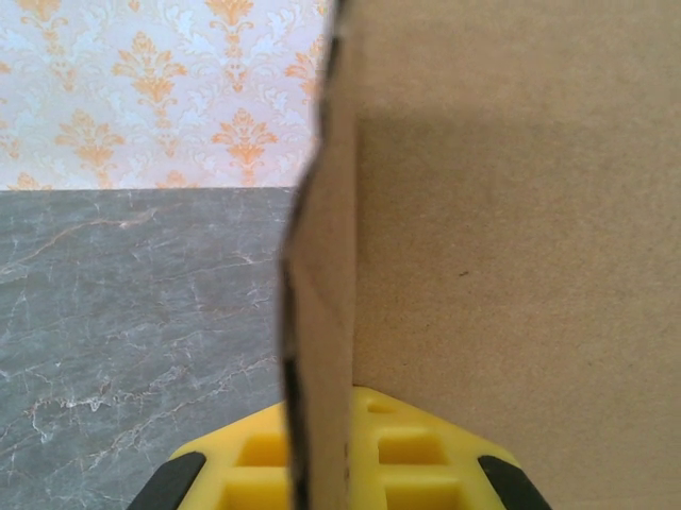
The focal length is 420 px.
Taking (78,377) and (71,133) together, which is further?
(71,133)

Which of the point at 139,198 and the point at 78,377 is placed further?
the point at 139,198

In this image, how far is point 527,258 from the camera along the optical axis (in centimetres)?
10.3

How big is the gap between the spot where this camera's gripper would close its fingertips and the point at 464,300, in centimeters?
4.0

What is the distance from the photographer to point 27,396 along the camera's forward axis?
232 mm

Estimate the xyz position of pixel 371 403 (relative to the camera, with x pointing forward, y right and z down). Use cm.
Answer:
(8.3, 0.7, 2.9)

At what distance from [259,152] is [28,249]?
0.21 metres

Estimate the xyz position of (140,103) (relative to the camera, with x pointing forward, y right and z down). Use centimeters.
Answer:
(36.3, -17.0, -13.3)

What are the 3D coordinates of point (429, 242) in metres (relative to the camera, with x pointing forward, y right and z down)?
(0.101, 0.023, -0.003)

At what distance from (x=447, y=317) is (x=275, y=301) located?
20.0 cm

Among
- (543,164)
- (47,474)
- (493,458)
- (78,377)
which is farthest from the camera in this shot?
(78,377)

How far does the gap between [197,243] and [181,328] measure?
85 mm

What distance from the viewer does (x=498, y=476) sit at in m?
0.06

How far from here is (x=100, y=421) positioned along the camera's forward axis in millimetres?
223

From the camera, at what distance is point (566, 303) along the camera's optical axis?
10.5 cm

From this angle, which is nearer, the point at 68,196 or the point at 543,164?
the point at 543,164

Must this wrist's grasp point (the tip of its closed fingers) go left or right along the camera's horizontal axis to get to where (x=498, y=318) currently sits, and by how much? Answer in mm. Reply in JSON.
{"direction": "right", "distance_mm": 40}

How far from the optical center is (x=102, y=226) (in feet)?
1.13

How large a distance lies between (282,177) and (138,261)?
0.16 metres

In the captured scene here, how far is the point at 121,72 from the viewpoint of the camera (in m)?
0.35

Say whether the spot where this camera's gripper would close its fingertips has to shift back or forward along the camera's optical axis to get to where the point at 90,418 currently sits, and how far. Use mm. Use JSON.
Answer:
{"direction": "forward", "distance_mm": 131}

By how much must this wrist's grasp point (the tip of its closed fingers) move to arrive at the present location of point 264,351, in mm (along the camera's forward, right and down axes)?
(167, -45, 25)

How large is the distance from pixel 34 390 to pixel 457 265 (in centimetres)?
25.1

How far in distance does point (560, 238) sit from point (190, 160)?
367 mm

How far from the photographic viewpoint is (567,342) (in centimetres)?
10.7

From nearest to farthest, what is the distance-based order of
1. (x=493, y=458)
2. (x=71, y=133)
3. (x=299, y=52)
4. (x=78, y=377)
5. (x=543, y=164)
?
(x=493, y=458)
(x=543, y=164)
(x=78, y=377)
(x=299, y=52)
(x=71, y=133)

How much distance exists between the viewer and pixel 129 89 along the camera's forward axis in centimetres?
35.5
